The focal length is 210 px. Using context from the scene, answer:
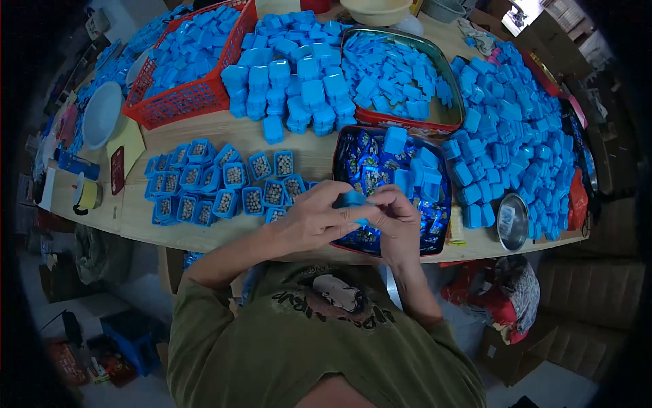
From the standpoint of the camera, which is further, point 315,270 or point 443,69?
point 443,69

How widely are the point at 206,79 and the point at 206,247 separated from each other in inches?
15.01

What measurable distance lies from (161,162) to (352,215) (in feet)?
1.636

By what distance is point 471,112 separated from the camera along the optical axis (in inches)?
15.83

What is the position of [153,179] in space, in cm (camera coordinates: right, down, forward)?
(-42.8, -7.2, 35.3)

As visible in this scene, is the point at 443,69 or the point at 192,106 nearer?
the point at 192,106

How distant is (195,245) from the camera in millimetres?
404

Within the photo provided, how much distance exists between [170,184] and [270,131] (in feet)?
0.865

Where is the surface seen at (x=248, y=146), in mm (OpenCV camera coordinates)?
(-201, -149, 448)

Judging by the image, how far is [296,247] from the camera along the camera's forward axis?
0.272m

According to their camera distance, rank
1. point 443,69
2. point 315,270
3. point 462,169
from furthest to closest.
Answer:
point 443,69
point 462,169
point 315,270

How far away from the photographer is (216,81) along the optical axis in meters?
0.349

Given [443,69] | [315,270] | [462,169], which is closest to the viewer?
[315,270]

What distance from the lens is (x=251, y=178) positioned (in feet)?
1.423

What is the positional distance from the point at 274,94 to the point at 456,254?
1.838 feet

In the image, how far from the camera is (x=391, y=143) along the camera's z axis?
0.408m

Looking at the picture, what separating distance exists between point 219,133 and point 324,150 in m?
0.273

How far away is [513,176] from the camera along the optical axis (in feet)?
1.439

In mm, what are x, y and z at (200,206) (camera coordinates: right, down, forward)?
(-301, -7, 400)

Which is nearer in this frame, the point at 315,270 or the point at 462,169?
the point at 315,270

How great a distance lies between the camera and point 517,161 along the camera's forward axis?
1.324 feet

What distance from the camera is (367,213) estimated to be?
0.260m

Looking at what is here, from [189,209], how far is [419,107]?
0.617 m
